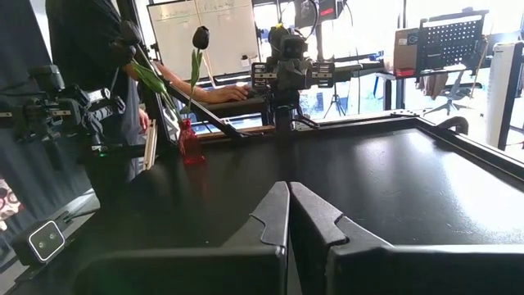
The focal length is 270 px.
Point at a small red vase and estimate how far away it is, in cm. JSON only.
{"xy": [190, 147], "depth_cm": 68.0}
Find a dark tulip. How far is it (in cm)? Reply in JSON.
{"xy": [201, 37], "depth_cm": 56.3}
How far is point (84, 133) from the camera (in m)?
0.799
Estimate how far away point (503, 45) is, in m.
1.903
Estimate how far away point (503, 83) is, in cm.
196.1
